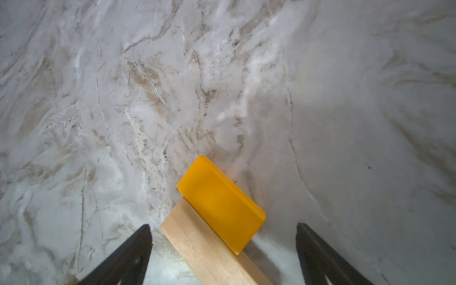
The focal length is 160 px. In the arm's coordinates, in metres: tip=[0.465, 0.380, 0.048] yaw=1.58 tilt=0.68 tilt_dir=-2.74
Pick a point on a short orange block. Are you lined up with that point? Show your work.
Short orange block: at (220, 205)
Going straight down, the gripper lands at: (229, 228)
Gap right in the picture ≈ -0.006 m
Gap up in the picture ≈ 0.013 m
Picture right, in the arm's axes = (cos(yaw), sin(yaw)) = (cos(1.58), sin(1.58)) = (-0.009, 1.000)
Picture up, in the arm's axes = (-sin(yaw), cos(yaw)) = (-1.000, -0.009)
Move = gap right · picture right + gap up · picture up = -0.006 · (-0.009, 1.000) + 0.013 · (-1.000, -0.009) = (-0.013, -0.006) m
Target = tip + move = (0.465, 0.380) + (-0.013, -0.006) = (0.452, 0.374) m
Length of the move = √((-0.013)² + (-0.006)²) = 0.014 m
Lined up (within 0.02 m)? 0.014 < 0.02, so yes
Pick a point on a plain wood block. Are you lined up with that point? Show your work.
Plain wood block: at (209, 246)
Going straight down, the gripper lands at: (229, 228)
Gap right in the picture ≈ -0.013 m
Gap up in the picture ≈ -0.012 m
Picture right, in the arm's axes = (cos(yaw), sin(yaw)) = (cos(1.58), sin(1.58)) = (-0.009, 1.000)
Picture up, in the arm's axes = (-sin(yaw), cos(yaw)) = (-1.000, -0.009)
Move = gap right · picture right + gap up · picture up = -0.013 · (-0.009, 1.000) + (-0.012) · (-1.000, -0.009) = (0.012, -0.013) m
Target = tip + move = (0.465, 0.380) + (0.012, -0.013) = (0.477, 0.367) m
Length of the move = √(0.012² + (-0.013)²) = 0.018 m
Lined up (within 0.02 m)? 0.018 < 0.02, so yes
